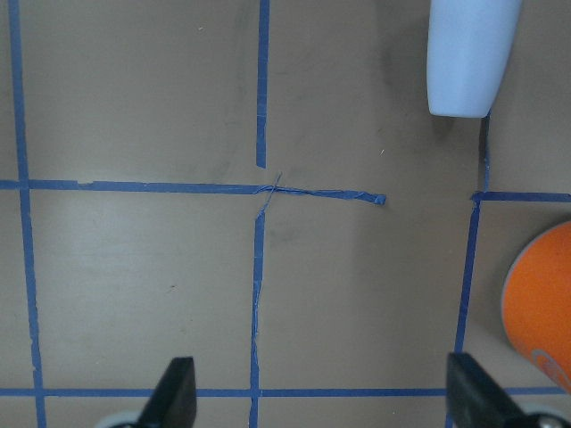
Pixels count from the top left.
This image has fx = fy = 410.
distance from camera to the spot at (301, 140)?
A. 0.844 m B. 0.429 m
B. 0.429 m
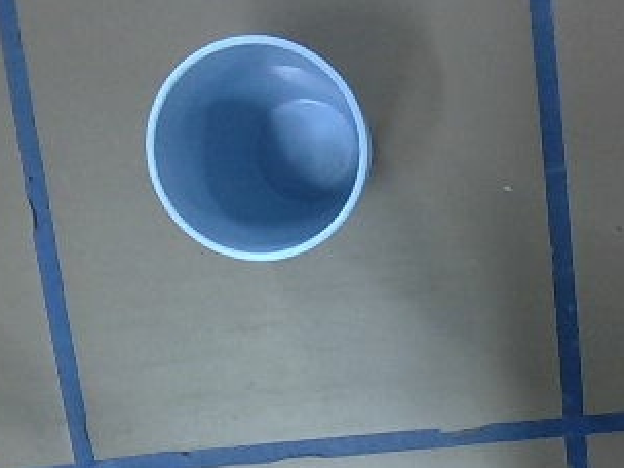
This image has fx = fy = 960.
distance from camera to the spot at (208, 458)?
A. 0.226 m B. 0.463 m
B. 0.463 m
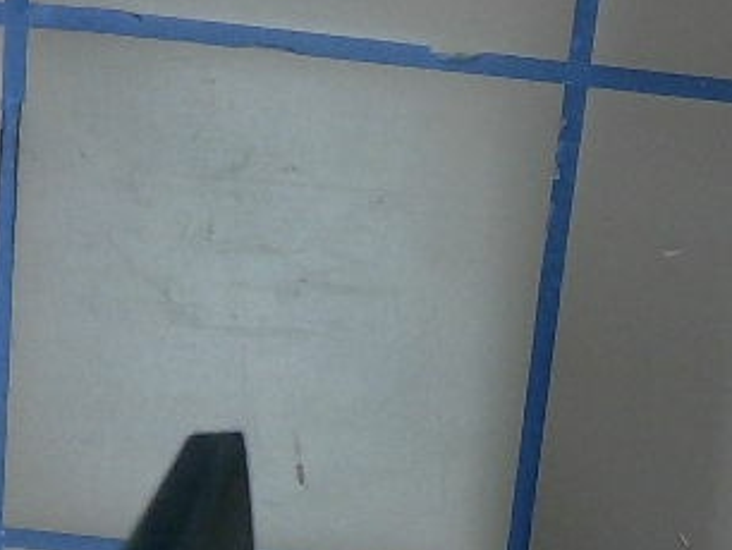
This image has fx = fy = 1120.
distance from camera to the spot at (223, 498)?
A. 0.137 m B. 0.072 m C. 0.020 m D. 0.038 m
A. 0.137 m
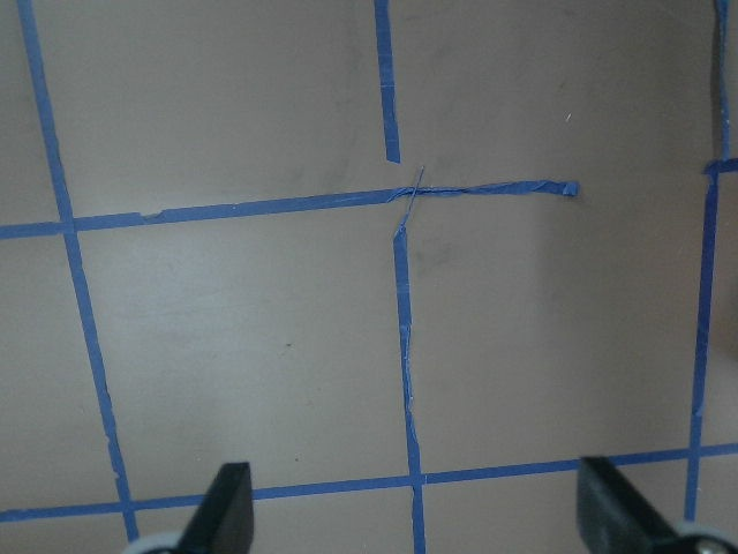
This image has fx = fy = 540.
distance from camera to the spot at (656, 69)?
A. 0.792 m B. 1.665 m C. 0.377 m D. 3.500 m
C. 0.377 m
